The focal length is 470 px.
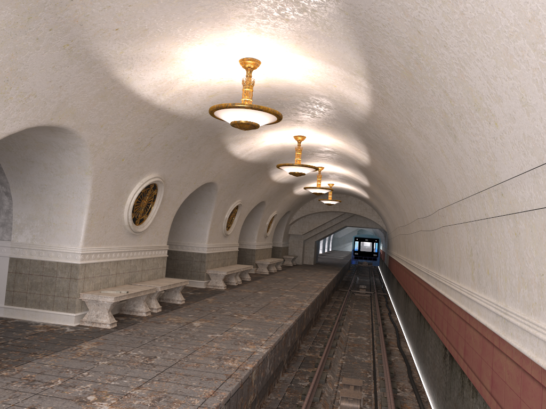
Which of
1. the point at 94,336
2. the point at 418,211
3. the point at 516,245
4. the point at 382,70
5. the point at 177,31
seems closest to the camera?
the point at 516,245

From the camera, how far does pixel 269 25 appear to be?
524 cm

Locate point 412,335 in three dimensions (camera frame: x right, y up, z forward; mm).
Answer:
(3521, -3319, 11940)

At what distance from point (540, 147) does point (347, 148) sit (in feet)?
27.9

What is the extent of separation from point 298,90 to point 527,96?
519 cm

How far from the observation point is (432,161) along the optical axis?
18.8 ft

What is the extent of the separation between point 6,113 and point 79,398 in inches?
123

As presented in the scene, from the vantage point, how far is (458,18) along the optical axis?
281 cm

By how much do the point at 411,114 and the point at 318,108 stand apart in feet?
10.6

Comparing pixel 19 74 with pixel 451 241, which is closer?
pixel 19 74

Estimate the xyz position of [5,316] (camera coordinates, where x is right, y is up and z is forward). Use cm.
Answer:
(-435, -182, 767)

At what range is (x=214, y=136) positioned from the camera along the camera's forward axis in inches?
378

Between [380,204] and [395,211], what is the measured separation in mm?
4319

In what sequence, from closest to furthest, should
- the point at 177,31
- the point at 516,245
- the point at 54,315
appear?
the point at 516,245, the point at 177,31, the point at 54,315

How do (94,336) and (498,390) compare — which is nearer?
(498,390)

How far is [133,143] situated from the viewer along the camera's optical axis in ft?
25.2

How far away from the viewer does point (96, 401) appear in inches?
174

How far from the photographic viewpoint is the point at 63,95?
5676mm

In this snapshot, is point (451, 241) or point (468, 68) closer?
point (468, 68)

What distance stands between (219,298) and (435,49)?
9.13 meters

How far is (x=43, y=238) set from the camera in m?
7.66

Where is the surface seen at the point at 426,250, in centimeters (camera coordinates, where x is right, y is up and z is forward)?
(291, -86, 894)

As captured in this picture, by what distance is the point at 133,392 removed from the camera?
185 inches
